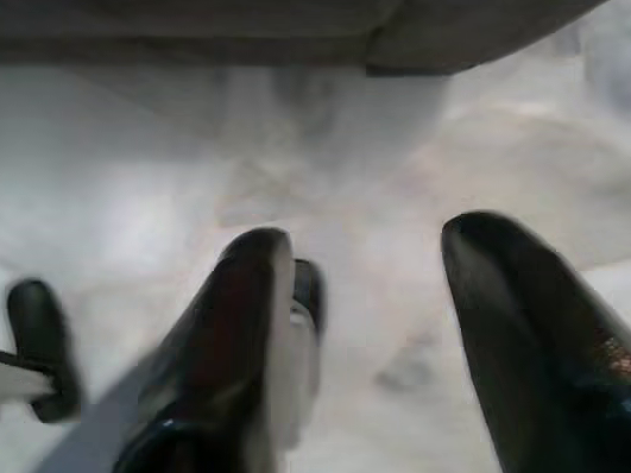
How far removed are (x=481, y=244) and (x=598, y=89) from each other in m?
0.694

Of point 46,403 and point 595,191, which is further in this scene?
point 595,191

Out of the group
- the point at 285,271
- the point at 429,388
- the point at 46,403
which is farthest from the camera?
the point at 429,388

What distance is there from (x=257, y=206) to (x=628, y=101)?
0.513 meters

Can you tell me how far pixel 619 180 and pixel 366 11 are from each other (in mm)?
498

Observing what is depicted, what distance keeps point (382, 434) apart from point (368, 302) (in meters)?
0.174

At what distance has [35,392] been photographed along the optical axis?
1.644 ft

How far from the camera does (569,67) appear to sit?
2.138 ft

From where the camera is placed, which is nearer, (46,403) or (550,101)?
(46,403)

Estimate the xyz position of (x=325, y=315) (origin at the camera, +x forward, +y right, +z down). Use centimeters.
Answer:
(61.7, 1.2, 10.2)

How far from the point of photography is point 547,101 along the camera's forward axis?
647 millimetres

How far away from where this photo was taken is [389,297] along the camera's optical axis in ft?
2.037

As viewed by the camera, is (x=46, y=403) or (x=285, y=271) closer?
(x=285, y=271)

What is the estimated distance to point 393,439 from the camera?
0.622m

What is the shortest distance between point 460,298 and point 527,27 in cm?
40.6

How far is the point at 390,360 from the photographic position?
0.621m

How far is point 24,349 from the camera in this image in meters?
0.558

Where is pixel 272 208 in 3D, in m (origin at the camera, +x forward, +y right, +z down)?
(0.615, -0.056, -0.036)

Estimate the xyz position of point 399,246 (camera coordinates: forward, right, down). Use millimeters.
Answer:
(624, 109, 13)

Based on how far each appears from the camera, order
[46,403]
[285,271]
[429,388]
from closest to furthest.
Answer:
[285,271] → [46,403] → [429,388]

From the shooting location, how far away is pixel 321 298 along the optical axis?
61.1 centimetres

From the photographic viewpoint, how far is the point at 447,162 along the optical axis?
63.2cm

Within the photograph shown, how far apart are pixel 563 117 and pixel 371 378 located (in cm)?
42.9
